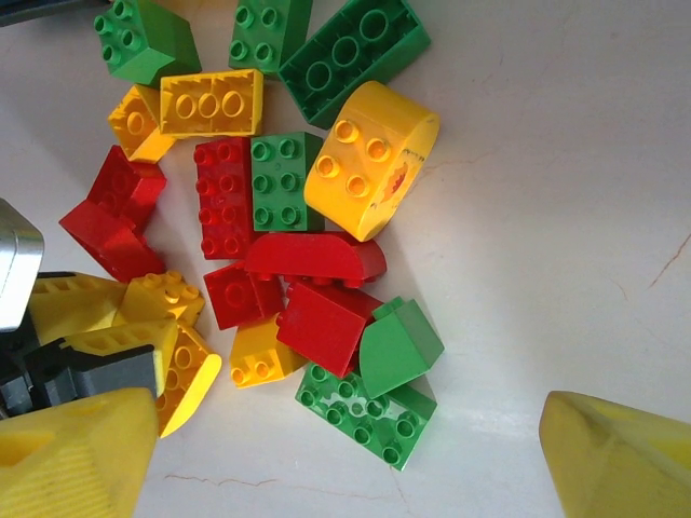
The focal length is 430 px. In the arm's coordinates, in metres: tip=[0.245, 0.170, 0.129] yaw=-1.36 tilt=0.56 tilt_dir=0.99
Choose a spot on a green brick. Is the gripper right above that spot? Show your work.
Green brick: at (387, 423)
Where the gripper would land: (448, 311)
Error right in the picture ≈ -0.024 m
Error up in the picture ≈ -0.052 m
Picture right, in the arm's axes = (cos(yaw), sin(yaw)) = (cos(-1.36), sin(-1.36)) = (0.209, -0.978)
Picture up, in the arm's axes = (-sin(yaw), cos(yaw)) = (0.978, 0.209)
Move = error right × picture right + error up × picture up = -0.024 × (0.209, -0.978) + (-0.052) × (0.978, 0.209) = (-0.056, 0.013) m
New position = tip + move = (0.245, 0.170) + (-0.056, 0.013) = (0.189, 0.183) m
Distance to move = √((-0.056)² + 0.013²) = 0.057 m
Lined up (within 0.02 m)? 0.057 ≥ 0.02, so no
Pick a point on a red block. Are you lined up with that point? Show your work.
Red block: at (325, 318)
Where the gripper would land: (448, 311)
Error right in the picture ≈ -0.049 m
Error up in the picture ≈ -0.002 m
Picture right, in the arm's axes = (cos(yaw), sin(yaw)) = (cos(-1.36), sin(-1.36)) = (0.209, -0.978)
Picture up, in the arm's axes = (-sin(yaw), cos(yaw)) = (0.978, 0.209)
Move = error right × picture right + error up × picture up = -0.049 × (0.209, -0.978) + (-0.002) × (0.978, 0.209) = (-0.012, 0.048) m
New position = tip + move = (0.245, 0.170) + (-0.012, 0.048) = (0.233, 0.218) m
Distance to move = √((-0.012)² + 0.048²) = 0.049 m
Lined up (within 0.02 m)? 0.049 ≥ 0.02, so no
